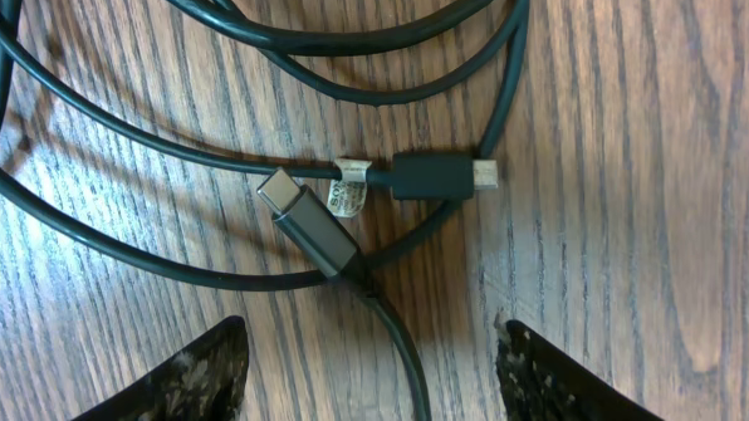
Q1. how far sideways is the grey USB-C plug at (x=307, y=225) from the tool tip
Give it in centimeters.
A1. Left: 1.7cm.

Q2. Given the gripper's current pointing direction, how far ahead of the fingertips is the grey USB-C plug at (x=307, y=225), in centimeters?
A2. 2.1cm.

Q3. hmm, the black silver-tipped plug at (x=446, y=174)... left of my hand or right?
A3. Right.

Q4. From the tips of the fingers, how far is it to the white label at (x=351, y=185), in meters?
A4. 0.042m.

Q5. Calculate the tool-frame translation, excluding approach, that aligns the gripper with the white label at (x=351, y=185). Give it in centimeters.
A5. Left: 0.6cm / up: 2.5cm.

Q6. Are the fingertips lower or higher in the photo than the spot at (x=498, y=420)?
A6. Higher.

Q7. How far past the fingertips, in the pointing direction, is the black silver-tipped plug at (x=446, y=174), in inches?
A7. 1.1in.

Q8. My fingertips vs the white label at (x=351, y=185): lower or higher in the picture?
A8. Lower.

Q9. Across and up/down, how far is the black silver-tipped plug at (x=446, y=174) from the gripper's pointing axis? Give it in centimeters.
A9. Right: 1.9cm / up: 3.0cm.

